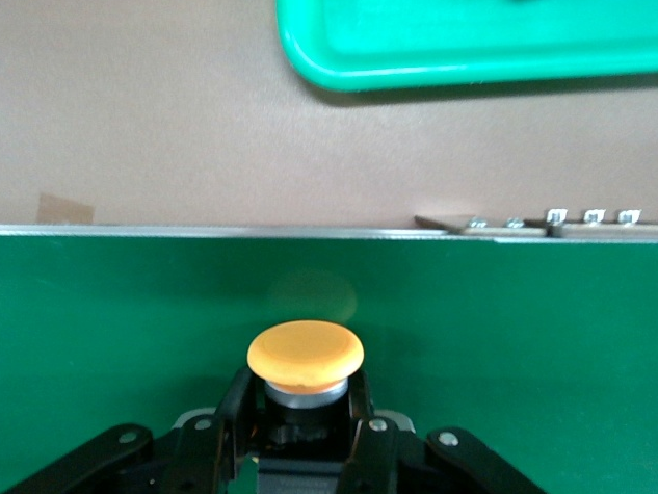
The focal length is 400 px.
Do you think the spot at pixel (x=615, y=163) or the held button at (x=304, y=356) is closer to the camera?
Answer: the held button at (x=304, y=356)
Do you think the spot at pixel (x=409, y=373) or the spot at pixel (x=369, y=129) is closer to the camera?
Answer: the spot at pixel (x=409, y=373)
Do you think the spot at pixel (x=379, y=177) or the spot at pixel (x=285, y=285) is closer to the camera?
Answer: the spot at pixel (x=285, y=285)
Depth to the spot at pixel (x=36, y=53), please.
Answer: 20.3 centimeters
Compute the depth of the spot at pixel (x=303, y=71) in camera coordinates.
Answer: 18.1 centimeters
